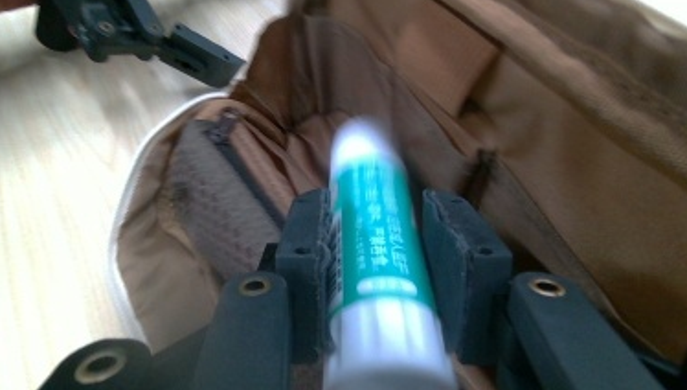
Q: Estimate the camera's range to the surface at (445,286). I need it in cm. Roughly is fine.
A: 8 centimeters.
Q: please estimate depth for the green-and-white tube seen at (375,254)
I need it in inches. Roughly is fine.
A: 4 inches.
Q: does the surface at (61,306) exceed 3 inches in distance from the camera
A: Yes.
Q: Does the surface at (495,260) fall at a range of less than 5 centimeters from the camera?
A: No.
